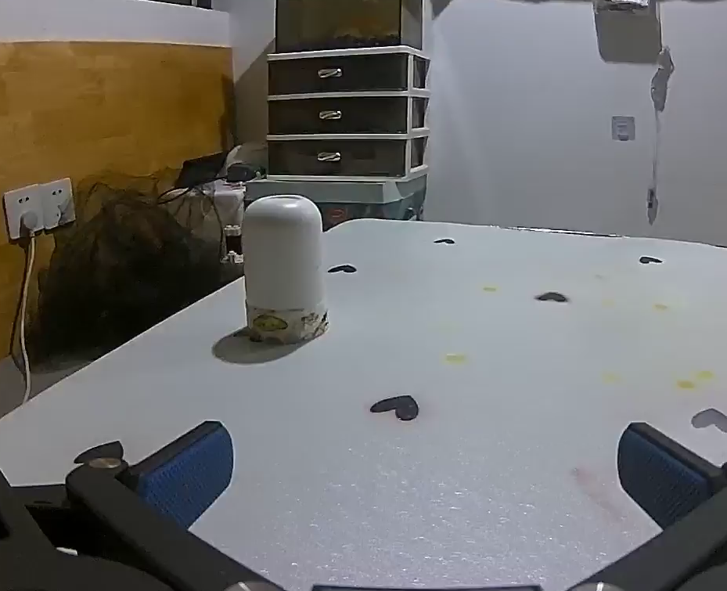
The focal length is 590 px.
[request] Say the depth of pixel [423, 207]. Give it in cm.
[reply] Around 141.6 cm.
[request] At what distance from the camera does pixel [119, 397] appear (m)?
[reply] Around 0.358 m.
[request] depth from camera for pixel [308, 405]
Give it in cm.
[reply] Around 34.8 cm.
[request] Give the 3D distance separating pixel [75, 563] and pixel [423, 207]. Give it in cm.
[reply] Around 138.8 cm.
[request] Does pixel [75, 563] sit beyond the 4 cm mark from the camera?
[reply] Yes.
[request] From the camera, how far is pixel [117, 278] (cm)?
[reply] Around 91.6 cm.
